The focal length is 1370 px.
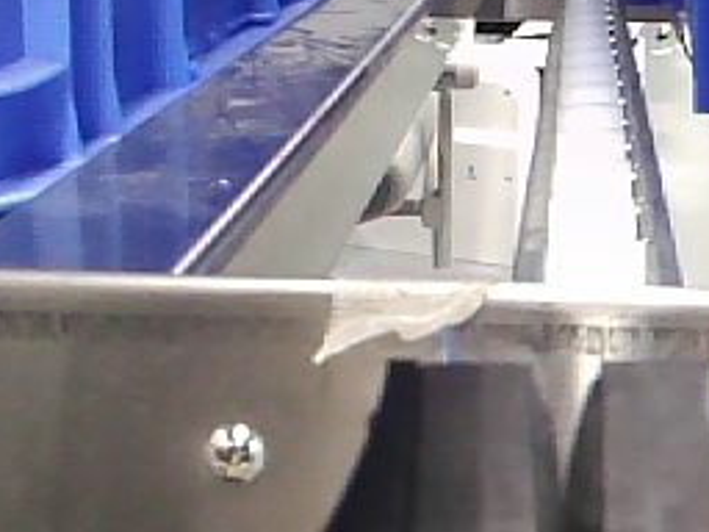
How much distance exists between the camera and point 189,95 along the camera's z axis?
1.428ft

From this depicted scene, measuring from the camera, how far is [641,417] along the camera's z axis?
0.322 feet

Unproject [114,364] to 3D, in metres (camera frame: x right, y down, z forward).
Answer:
(-0.034, 0.014, 0.209)

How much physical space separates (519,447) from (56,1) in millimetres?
233

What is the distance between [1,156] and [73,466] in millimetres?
94

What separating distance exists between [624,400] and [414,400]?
16 mm

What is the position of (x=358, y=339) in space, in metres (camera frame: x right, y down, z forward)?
(0.001, 0.011, 0.218)

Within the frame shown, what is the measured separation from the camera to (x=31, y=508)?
231 mm

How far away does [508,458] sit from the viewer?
0.10 metres

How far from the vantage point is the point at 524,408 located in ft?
0.33

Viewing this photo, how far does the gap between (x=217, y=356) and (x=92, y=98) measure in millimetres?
140

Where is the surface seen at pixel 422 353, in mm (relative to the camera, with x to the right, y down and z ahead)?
(12, 15, 235)

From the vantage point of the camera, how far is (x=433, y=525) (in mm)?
90

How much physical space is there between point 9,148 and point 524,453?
0.732 ft

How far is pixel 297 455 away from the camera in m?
0.23

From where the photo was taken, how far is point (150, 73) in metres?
0.38

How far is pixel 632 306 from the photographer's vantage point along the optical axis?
0.696 ft
